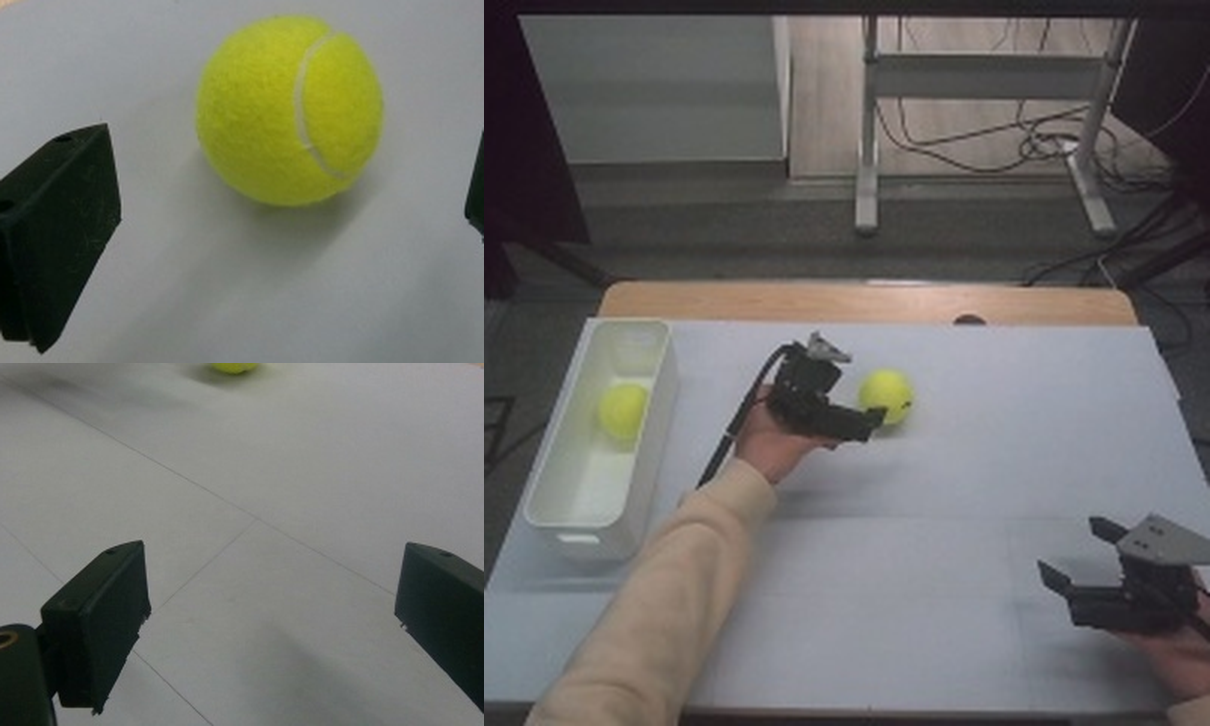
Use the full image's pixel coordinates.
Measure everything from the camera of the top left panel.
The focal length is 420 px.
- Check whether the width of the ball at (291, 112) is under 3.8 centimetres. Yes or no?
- no
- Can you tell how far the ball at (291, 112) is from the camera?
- 12.0 centimetres
